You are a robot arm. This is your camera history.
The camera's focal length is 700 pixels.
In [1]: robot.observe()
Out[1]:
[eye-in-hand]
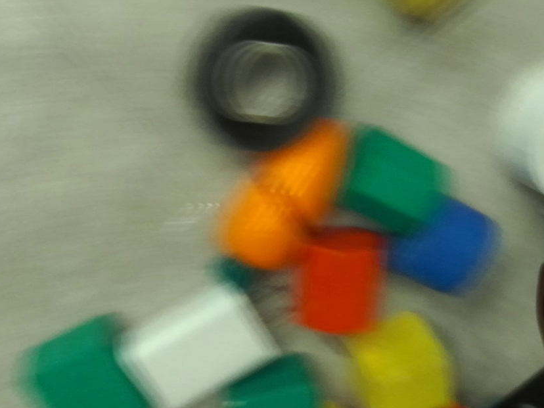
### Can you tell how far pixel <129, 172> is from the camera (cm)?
31.2

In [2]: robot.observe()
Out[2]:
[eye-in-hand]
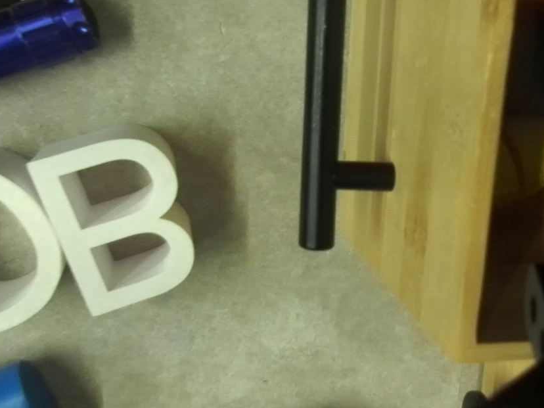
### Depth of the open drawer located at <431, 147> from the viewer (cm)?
20.7

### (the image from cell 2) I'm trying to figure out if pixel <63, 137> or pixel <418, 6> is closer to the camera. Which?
pixel <418, 6>

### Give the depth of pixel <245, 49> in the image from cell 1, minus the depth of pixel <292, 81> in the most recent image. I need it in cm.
-4.1

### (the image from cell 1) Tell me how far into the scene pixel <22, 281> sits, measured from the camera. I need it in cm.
31.7

